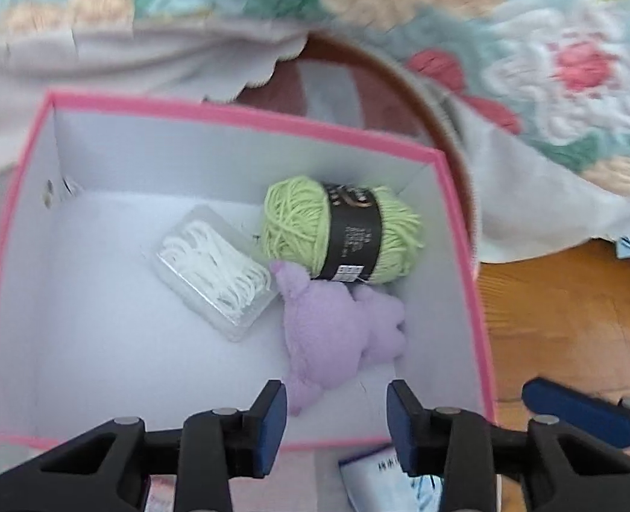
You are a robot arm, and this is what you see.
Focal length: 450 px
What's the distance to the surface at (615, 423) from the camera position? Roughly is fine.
0.15 meters
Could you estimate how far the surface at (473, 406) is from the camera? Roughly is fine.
0.26 meters
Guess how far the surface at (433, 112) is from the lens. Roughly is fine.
0.33 meters
